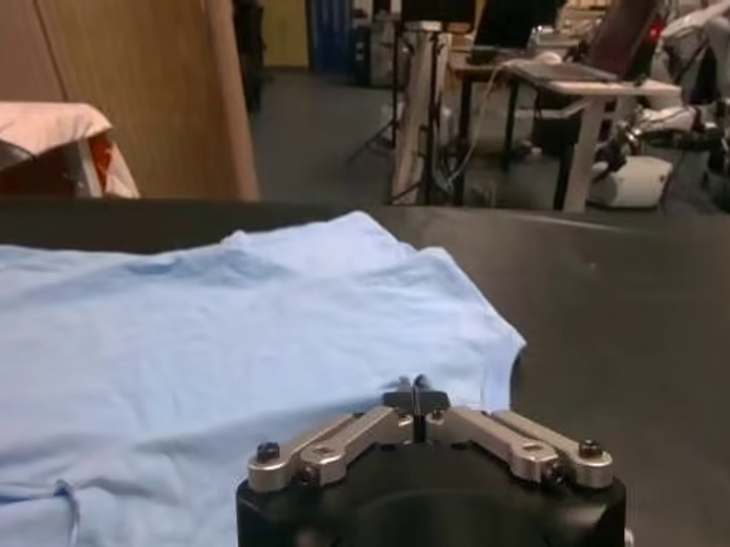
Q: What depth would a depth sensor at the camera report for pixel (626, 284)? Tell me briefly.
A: About 426 mm.
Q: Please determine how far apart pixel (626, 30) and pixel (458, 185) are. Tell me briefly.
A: Roughly 916 mm in a straight line.
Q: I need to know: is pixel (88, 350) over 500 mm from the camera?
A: Nope.
